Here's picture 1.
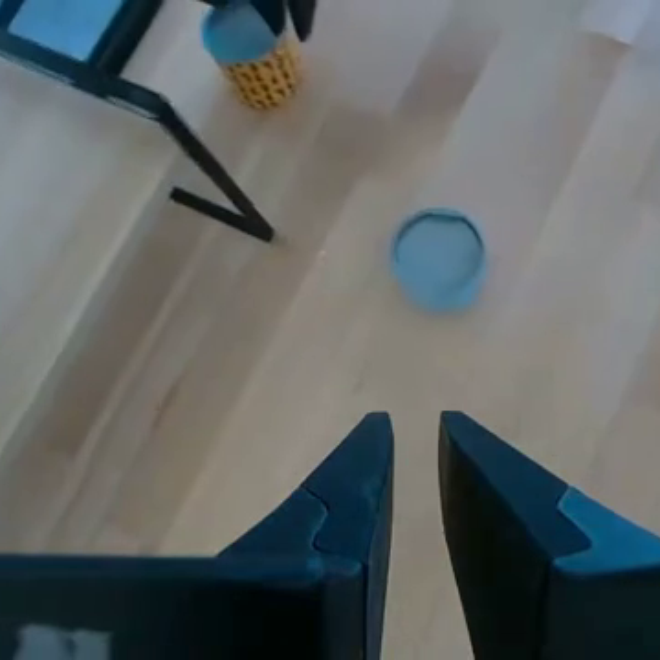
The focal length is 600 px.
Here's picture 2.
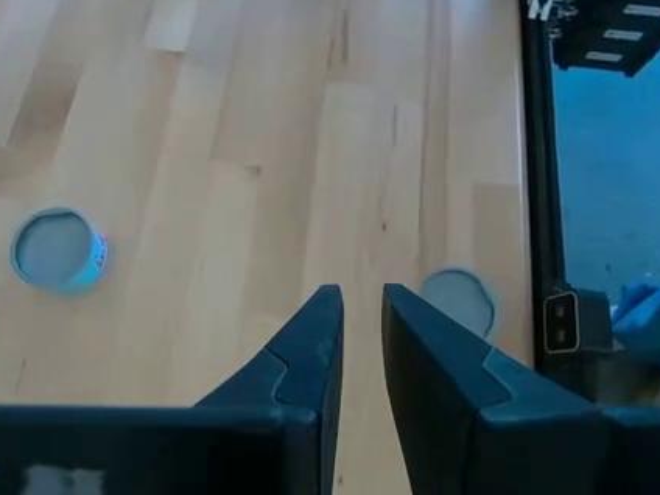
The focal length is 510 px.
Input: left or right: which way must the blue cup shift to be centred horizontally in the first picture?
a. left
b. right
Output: a
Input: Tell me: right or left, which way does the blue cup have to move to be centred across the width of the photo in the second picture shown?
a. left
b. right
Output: b
